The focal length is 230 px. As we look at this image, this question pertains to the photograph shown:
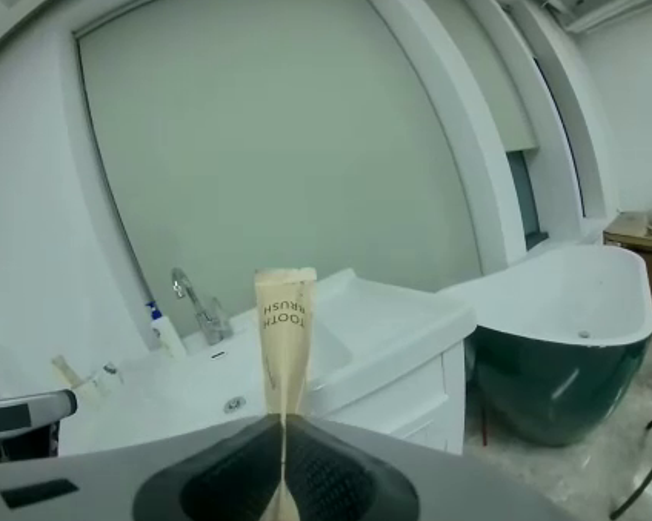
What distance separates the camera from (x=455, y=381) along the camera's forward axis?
35.9cm

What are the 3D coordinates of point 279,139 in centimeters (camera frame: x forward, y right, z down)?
(86.3, -17.0, -47.9)

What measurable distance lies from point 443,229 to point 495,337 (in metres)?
0.662

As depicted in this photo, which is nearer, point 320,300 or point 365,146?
point 320,300

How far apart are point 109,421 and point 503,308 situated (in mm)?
1138

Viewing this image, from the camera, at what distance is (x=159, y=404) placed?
481 millimetres

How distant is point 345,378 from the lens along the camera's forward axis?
0.966 ft

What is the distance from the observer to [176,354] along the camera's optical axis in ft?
1.799

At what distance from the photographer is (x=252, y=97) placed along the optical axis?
0.829 metres

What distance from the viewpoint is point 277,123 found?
0.860 metres

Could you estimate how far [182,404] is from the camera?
507mm

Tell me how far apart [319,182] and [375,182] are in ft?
0.808

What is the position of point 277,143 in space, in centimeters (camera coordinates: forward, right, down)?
(86.2, -17.6, -45.9)

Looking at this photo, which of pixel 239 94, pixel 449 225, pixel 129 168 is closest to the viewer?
pixel 129 168

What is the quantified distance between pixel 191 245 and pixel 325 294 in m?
0.525

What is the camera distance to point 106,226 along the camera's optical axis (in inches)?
24.25

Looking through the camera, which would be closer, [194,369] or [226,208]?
[194,369]

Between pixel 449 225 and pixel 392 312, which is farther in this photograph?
pixel 449 225

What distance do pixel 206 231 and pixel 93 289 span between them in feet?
1.487

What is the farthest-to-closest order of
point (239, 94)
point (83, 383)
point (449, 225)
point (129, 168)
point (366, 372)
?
1. point (449, 225)
2. point (239, 94)
3. point (129, 168)
4. point (83, 383)
5. point (366, 372)

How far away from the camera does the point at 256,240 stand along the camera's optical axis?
84.6cm

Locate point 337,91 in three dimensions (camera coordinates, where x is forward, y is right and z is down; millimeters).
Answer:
(926, 68, -733)

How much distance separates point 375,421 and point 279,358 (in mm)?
307
